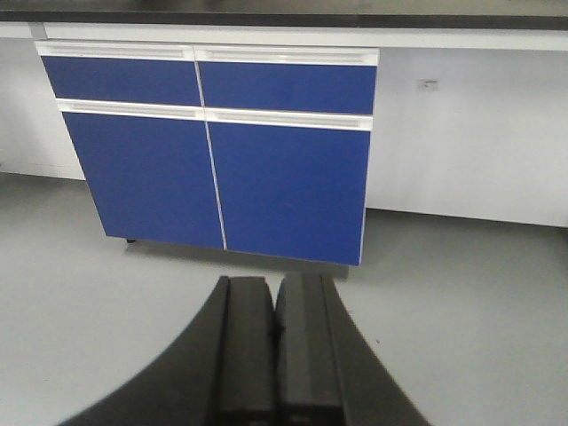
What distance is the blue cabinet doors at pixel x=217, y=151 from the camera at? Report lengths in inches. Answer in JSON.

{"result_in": 42.7}

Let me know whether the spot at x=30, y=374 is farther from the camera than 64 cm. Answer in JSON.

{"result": true}

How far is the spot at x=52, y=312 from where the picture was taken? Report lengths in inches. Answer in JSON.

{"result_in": 48.9}

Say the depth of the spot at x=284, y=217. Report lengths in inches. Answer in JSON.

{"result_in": 46.0}

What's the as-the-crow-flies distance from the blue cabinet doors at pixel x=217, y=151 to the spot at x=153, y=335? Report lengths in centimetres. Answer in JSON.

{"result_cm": 51.0}

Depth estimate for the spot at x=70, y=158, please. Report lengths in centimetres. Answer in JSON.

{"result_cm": 168.5}

